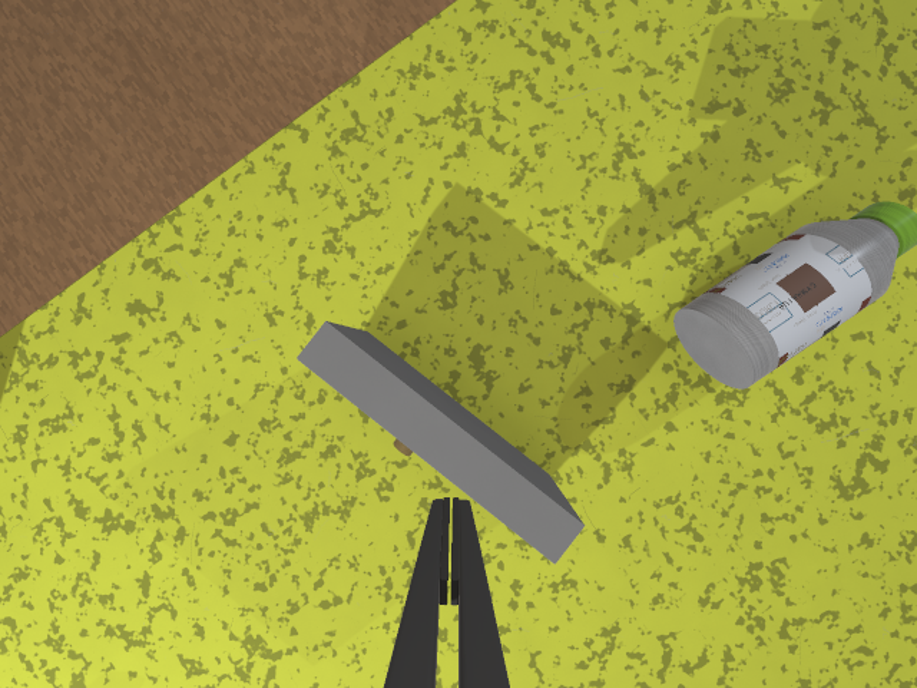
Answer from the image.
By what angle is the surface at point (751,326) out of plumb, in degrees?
Approx. 78 degrees
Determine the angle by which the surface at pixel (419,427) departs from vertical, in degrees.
Approx. 90 degrees
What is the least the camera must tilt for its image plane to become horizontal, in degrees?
Approx. 2 degrees
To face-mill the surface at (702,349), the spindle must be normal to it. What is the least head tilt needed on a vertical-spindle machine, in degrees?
Approx. 90 degrees
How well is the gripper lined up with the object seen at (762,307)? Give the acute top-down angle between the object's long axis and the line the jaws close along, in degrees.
Approx. 36 degrees
